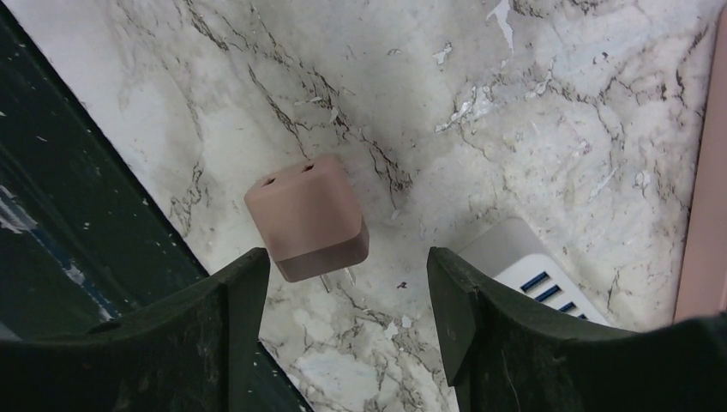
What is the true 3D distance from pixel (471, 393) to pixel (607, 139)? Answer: 12.9 centimetres
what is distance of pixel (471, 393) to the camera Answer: 9.5 centimetres
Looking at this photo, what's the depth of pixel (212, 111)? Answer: 16.1 centimetres
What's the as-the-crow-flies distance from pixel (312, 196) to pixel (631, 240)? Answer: 15.8 centimetres
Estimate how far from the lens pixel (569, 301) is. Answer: 16.2 centimetres
